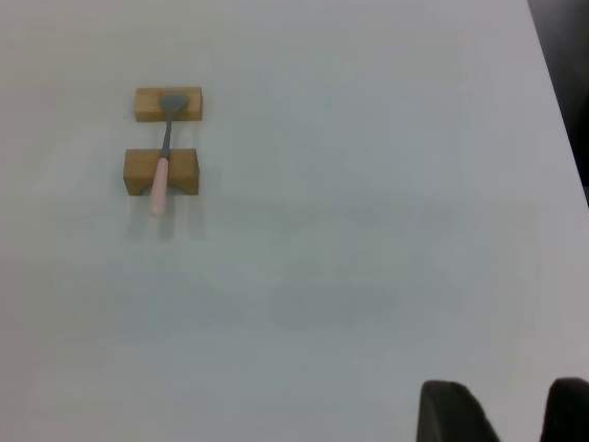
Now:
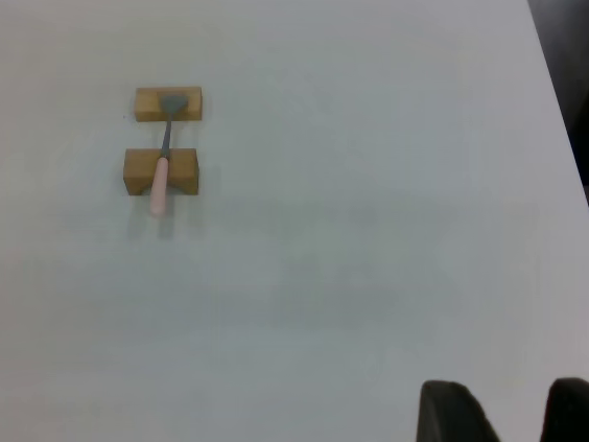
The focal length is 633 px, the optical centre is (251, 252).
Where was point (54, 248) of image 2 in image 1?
[54, 248]
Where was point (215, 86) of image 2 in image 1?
[215, 86]
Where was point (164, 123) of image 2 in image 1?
[164, 123]
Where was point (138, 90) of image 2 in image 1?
[138, 90]
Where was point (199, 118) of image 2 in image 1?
[199, 118]
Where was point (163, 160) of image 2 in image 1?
[163, 160]
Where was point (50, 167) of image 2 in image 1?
[50, 167]
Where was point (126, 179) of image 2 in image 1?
[127, 179]
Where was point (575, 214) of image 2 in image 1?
[575, 215]
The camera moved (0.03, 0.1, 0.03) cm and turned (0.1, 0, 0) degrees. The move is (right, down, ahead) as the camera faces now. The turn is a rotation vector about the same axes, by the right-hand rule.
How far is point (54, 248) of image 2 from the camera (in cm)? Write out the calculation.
Same point in image 1: (54, 248)
Lens distortion: small
With the camera's turn undone = (54, 248) rotated by (-0.1, 0, 0) degrees = (54, 249)
Parallax in y = 249 - 248 = 1 px, too small to triangulate
Depth ≈ 52.9 cm
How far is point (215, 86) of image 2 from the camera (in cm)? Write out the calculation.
Same point in image 1: (215, 86)
Lens distortion: small
With the camera's turn undone = (215, 86) rotated by (-0.1, 0, 0) degrees = (215, 87)
Parallax in y = 87 - 86 = 1 px, too small to triangulate
Depth ≈ 62.0 cm
